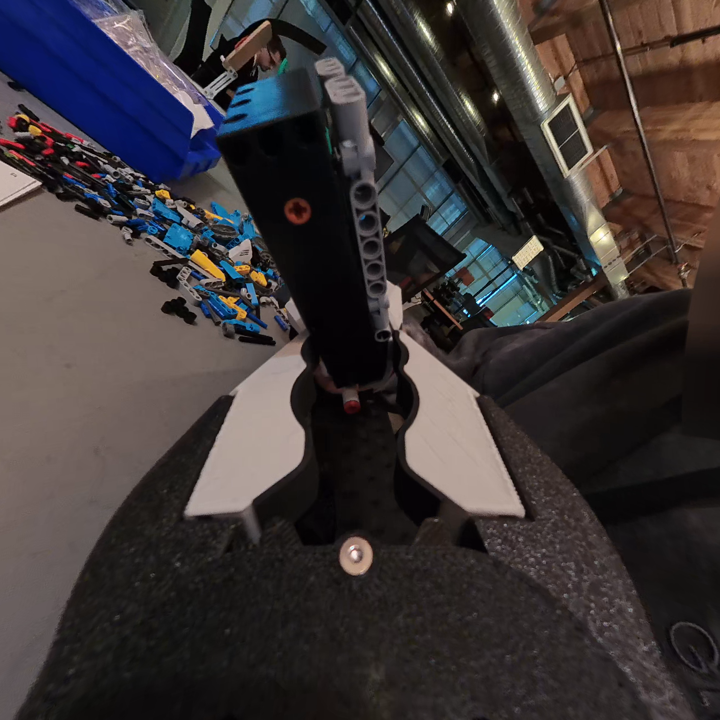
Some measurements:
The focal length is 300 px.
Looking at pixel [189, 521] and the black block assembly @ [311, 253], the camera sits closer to pixel [189, 521].
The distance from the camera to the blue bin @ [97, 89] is 12.9 in.
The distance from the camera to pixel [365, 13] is 178.5 in.
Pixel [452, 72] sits 175.5 in from the camera.
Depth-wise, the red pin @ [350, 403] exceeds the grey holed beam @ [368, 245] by 1.7 in.
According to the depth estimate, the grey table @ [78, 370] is 6.7 in from the camera.
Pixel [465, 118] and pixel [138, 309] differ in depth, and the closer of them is pixel [138, 309].
